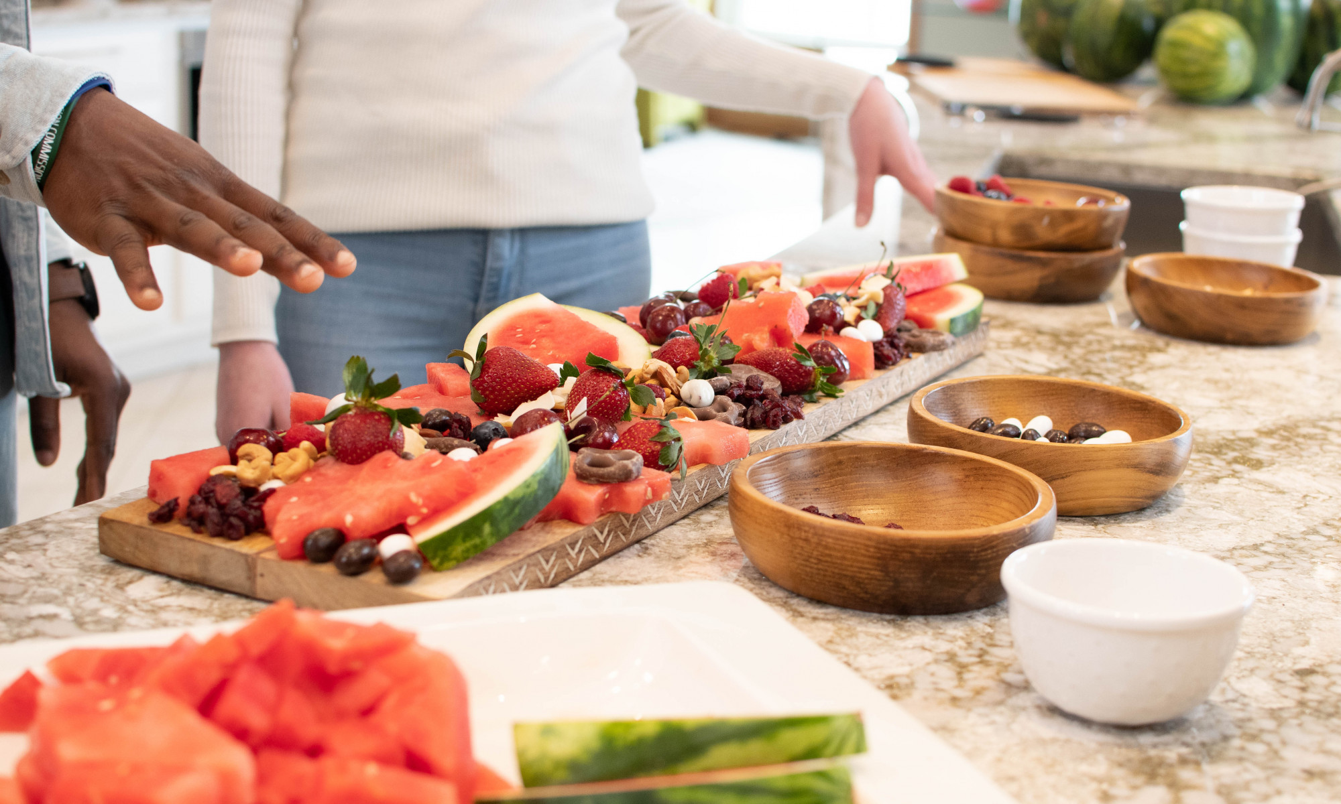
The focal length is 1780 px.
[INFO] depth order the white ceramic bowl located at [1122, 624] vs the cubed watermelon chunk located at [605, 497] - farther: cubed watermelon chunk
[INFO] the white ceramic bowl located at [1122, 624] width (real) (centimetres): 9.7
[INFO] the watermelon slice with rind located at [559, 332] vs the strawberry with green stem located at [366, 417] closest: strawberry with green stem
